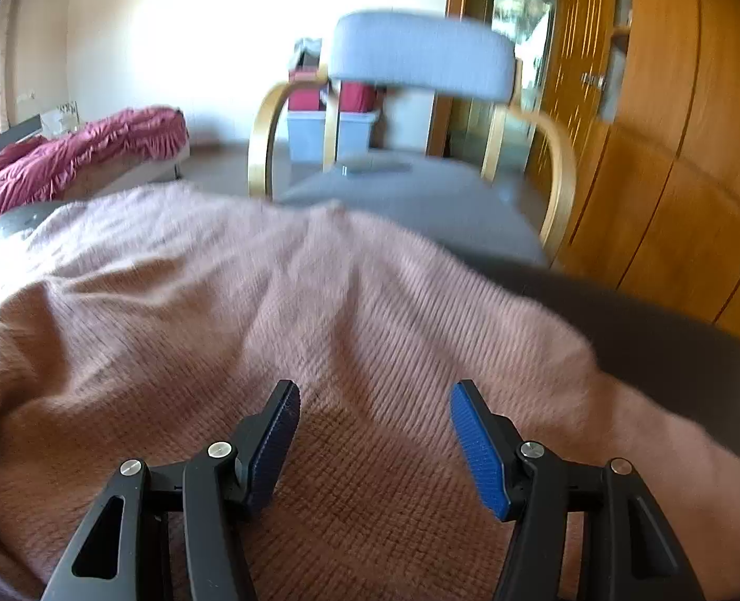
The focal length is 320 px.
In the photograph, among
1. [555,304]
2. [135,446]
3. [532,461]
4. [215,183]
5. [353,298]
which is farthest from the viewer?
[215,183]

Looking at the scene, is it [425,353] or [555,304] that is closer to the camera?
[425,353]

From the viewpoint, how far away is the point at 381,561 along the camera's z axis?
79mm

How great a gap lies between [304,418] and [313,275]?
0.300 ft

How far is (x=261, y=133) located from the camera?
0.417 meters

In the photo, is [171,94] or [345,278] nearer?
[345,278]

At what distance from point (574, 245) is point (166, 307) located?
1.438 metres

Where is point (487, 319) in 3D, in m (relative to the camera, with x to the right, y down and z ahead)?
(0.066, 0.011, 0.174)

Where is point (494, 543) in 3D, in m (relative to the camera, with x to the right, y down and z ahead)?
(0.045, 0.088, 0.086)

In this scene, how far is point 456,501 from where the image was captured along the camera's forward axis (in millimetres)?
100

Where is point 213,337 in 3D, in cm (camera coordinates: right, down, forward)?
(-7.4, 1.7, 14.1)

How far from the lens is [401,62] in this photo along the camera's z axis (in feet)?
2.077

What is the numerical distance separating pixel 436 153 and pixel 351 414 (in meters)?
2.451

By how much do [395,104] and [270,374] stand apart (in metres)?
2.362

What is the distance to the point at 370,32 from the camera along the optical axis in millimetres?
598

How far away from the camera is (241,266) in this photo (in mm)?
187

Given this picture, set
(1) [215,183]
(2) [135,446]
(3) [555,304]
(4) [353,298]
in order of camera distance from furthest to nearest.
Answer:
(1) [215,183] → (3) [555,304] → (4) [353,298] → (2) [135,446]

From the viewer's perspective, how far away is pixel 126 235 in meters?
0.205

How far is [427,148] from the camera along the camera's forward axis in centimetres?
219.9

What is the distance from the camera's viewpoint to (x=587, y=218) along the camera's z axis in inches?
42.05

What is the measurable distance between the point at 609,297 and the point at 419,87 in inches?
26.98

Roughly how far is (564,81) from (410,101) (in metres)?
1.123

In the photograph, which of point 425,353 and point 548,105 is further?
point 548,105
